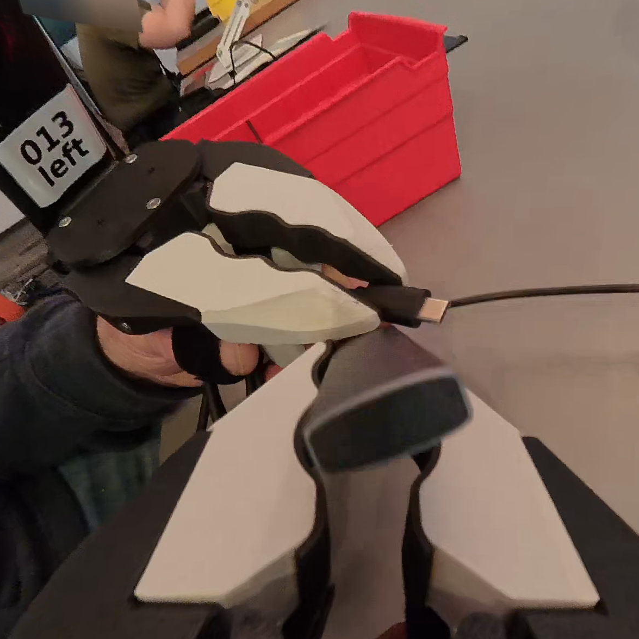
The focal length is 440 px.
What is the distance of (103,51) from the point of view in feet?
6.485

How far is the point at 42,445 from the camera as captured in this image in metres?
0.315

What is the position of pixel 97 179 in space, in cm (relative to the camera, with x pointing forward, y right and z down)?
(21.6, -9.4, -5.6)

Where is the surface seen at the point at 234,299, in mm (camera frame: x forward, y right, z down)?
(143, -25, -4)

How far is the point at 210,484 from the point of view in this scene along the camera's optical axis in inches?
3.13

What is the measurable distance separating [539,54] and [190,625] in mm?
574

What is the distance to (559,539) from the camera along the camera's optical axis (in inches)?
2.46

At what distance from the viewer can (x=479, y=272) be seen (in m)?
0.289

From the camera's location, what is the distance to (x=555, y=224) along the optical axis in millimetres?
286

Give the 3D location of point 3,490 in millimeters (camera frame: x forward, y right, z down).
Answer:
(337, -233, 133)

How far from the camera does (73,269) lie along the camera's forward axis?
18.7cm

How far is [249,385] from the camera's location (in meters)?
0.207

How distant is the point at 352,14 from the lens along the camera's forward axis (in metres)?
0.476
